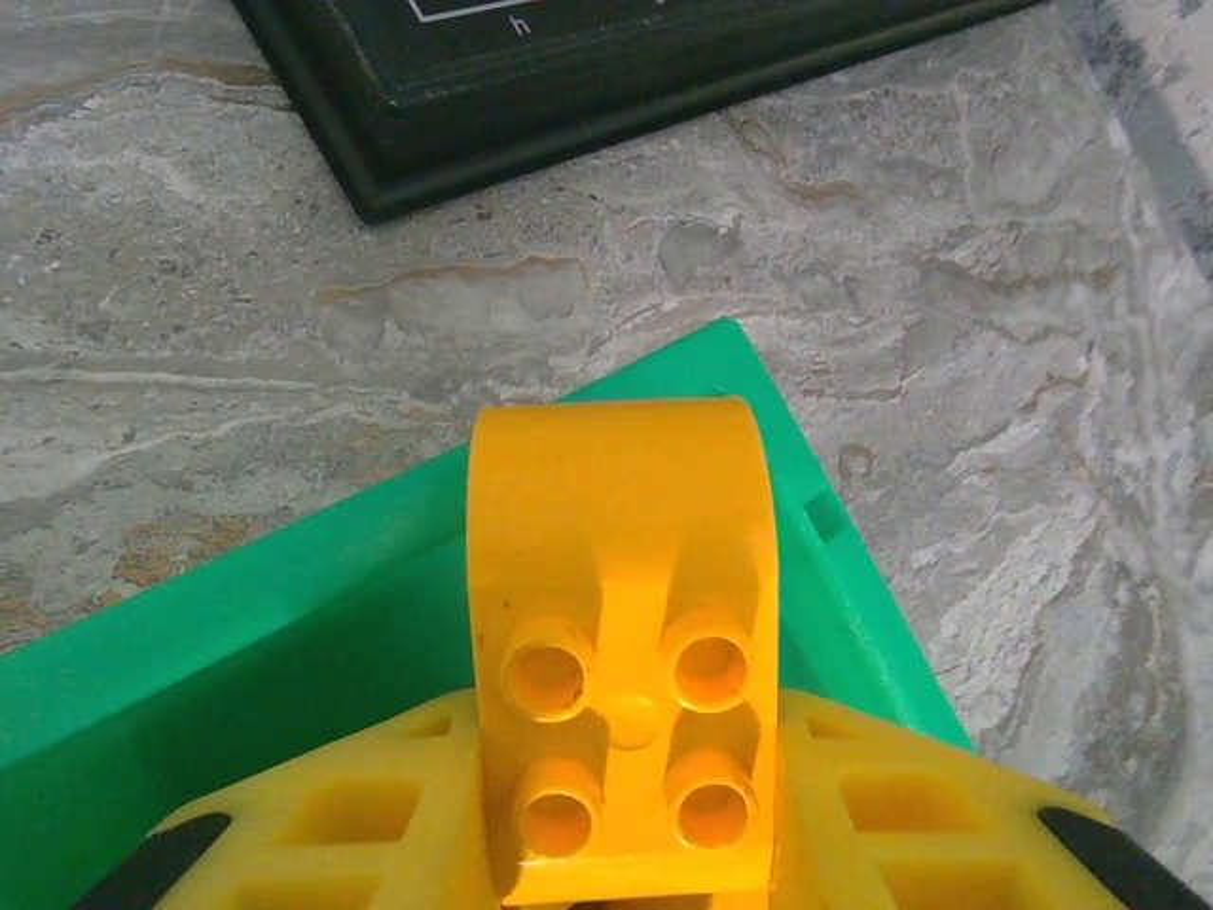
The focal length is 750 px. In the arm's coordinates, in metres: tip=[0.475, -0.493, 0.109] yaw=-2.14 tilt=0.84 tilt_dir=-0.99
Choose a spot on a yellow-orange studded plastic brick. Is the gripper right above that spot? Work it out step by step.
Yellow-orange studded plastic brick: at (620, 569)
Where the gripper would land: (626, 735)
Error right in the picture ≈ -0.010 m
Error up in the picture ≈ 0.018 m
Picture right, in the arm's axes = (cos(yaw), sin(yaw)) = (cos(-2.14), sin(-2.14)) = (-0.539, -0.842)
Picture up, in the arm's axes = (-sin(yaw), cos(yaw)) = (0.842, -0.539)
Move = error right × picture right + error up × picture up = -0.010 × (-0.539, -0.842) + 0.018 × (0.842, -0.539) = (0.021, -0.001) m
New position = tip + move = (0.475, -0.493) + (0.021, -0.001) = (0.496, -0.494) m
Length of the move = √(0.021² + (-0.001)²) = 0.021 m
Lined up (within 0.02 m)? 0.021 ≥ 0.02, so no
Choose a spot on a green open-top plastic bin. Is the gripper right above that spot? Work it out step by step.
Green open-top plastic bin: at (228, 662)
Where the gripper would land: (626, 735)
Error right in the picture ≈ -0.046 m
Error up in the picture ≈ 0.009 m
Picture right, in the arm's axes = (cos(yaw), sin(yaw)) = (cos(-2.14), sin(-2.14)) = (-0.539, -0.842)
Picture up, in the arm's axes = (-sin(yaw), cos(yaw)) = (0.842, -0.539)
Move = error right × picture right + error up × picture up = -0.046 × (-0.539, -0.842) + 0.009 × (0.842, -0.539) = (0.032, 0.034) m
New position = tip + move = (0.475, -0.493) + (0.032, 0.034) = (0.507, -0.459) m
Length of the move = √(0.032² + 0.034²) = 0.047 m
Lined up (within 0.02 m)? 0.047 ≥ 0.02, so no
